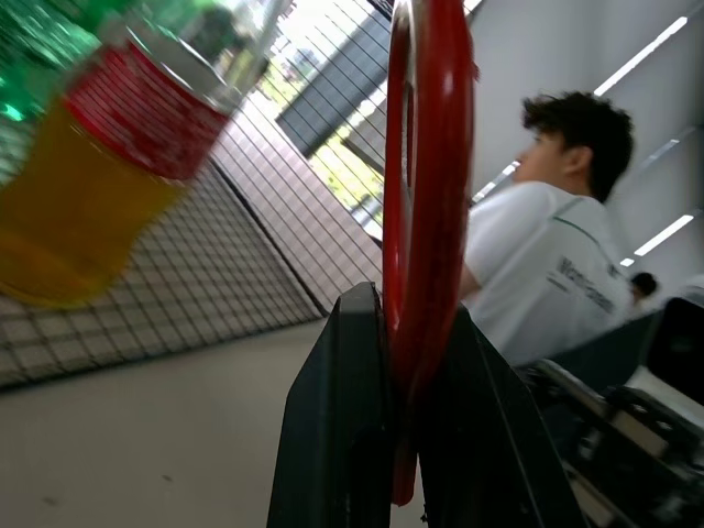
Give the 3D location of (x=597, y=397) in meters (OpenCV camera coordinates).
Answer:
(0.104, 0.057, 0.184)

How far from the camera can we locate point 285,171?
58.8 cm

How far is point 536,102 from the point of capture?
3.321 ft

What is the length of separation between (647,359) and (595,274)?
792 mm

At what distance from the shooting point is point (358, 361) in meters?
0.066

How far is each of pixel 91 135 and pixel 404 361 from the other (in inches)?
6.73

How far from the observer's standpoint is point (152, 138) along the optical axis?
0.580 feet

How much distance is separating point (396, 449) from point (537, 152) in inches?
42.00

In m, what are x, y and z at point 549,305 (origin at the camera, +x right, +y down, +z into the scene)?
(0.386, 0.079, 0.863)

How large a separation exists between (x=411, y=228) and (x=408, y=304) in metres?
0.010

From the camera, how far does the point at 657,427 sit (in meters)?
0.172

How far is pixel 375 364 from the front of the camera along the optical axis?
6.5 cm

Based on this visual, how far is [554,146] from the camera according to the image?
981 mm

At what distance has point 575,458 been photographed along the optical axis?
19.0 cm

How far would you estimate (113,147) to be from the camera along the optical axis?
17.4 cm

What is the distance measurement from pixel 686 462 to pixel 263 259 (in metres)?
0.361

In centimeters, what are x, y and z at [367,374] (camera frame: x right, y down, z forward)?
(0.2, 1.6, 6.4)

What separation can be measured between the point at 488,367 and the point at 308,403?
0.027 metres
